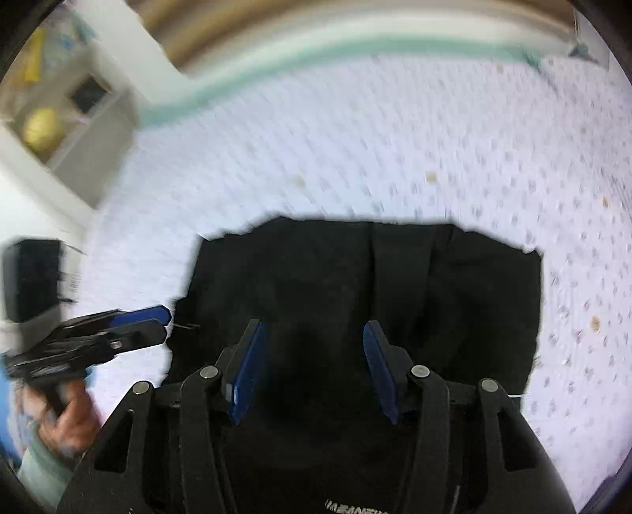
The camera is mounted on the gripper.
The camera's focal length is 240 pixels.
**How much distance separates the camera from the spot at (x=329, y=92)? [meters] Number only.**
0.469

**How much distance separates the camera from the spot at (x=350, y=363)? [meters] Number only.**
0.223

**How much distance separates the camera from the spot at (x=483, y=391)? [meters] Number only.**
0.063

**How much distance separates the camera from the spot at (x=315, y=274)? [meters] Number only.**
0.276

